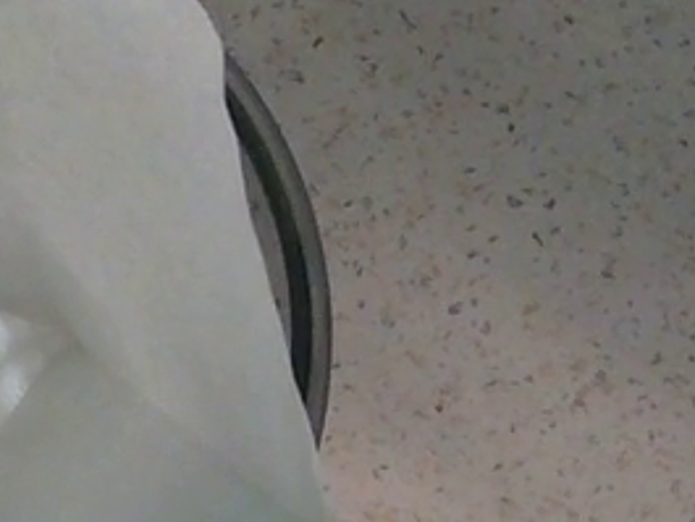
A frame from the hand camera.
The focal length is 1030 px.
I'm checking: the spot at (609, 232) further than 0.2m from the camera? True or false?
true

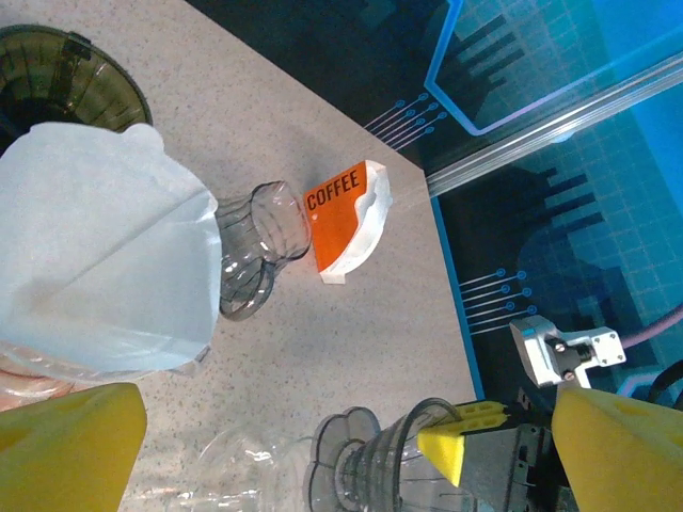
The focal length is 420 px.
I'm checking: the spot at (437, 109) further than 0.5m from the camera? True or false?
true

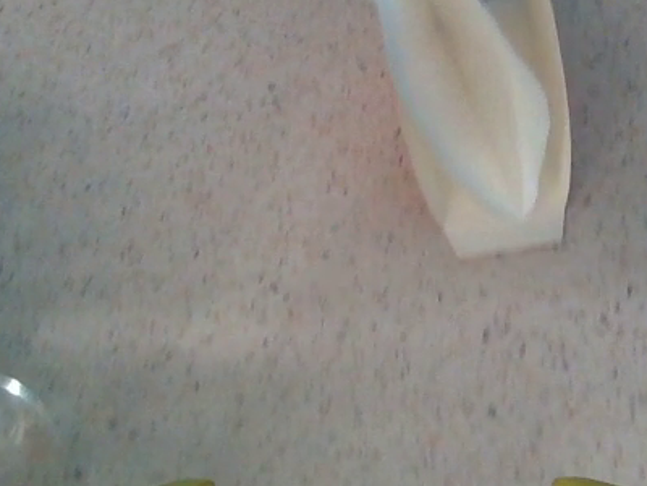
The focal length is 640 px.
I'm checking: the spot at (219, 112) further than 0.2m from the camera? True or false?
true

